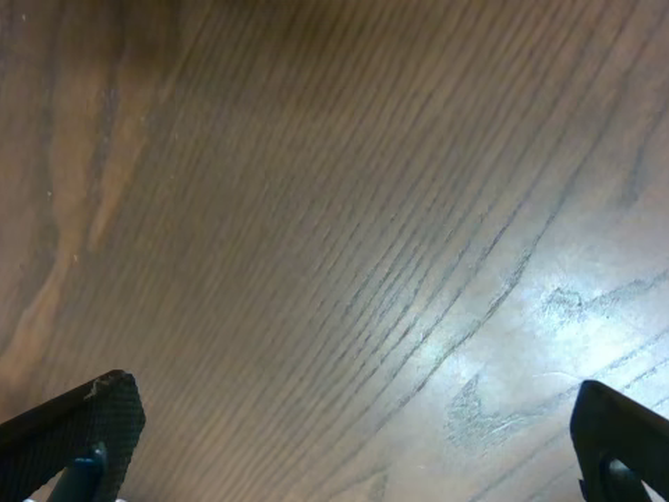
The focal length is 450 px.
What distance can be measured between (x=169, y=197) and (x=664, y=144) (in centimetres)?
20.1

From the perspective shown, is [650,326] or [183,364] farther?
[183,364]

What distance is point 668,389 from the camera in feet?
0.667

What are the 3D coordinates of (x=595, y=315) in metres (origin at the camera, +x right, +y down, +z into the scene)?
(0.116, 0.029, 0.195)

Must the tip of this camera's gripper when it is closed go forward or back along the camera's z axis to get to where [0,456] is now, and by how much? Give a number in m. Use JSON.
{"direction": "back", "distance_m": 0.030}

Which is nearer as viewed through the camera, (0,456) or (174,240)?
(0,456)

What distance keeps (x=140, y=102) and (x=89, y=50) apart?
0.086 feet

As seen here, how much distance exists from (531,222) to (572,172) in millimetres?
25

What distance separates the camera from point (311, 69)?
172 mm

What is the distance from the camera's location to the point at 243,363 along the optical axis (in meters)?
0.223

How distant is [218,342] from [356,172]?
10.6 cm

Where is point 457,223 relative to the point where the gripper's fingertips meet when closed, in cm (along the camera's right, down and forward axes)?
(4.9, -4.6, 9.2)

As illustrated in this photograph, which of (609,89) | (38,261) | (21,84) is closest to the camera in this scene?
(609,89)

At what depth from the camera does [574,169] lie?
0.573 feet

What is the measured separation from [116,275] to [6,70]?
0.094 metres

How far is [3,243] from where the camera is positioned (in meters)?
0.214

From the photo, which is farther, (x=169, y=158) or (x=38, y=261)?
(x=38, y=261)

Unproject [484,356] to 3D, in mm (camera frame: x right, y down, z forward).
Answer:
(70, 49, 207)

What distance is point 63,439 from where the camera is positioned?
2.95 inches

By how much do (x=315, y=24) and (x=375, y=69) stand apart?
2.7 centimetres

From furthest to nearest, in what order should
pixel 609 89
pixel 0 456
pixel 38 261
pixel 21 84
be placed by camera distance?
pixel 38 261
pixel 21 84
pixel 609 89
pixel 0 456

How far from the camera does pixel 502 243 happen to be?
188mm

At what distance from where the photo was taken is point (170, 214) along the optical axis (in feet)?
0.654

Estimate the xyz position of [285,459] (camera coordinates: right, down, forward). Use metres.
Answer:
(-0.026, 0.111, 0.241)

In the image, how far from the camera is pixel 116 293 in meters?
0.216

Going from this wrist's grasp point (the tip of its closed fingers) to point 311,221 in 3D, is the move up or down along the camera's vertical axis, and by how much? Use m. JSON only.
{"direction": "up", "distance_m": 0.047}

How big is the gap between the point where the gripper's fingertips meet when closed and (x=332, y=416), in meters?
0.142
